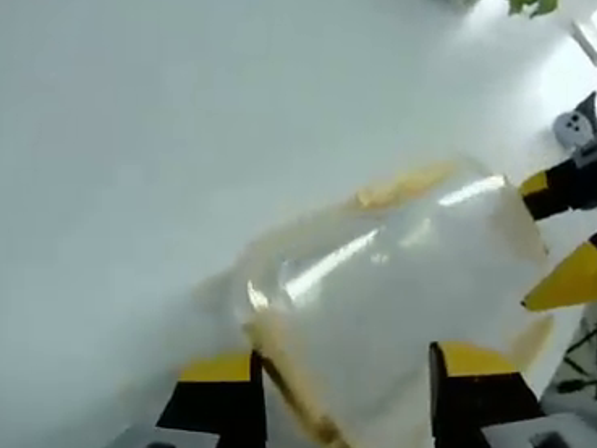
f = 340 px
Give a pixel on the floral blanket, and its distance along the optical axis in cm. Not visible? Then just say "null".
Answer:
null
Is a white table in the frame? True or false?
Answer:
True
